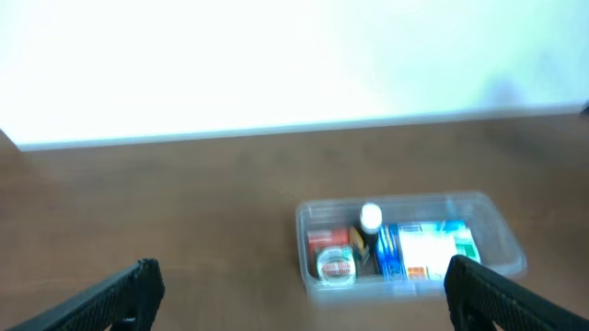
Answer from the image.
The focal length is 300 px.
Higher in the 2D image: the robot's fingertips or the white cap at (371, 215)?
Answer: the white cap at (371, 215)
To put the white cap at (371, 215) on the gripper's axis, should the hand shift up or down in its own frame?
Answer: down
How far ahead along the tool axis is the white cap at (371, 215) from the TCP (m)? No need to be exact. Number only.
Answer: 0.30
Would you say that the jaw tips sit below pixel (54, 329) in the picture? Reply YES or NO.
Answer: NO
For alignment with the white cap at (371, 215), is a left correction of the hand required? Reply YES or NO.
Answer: NO
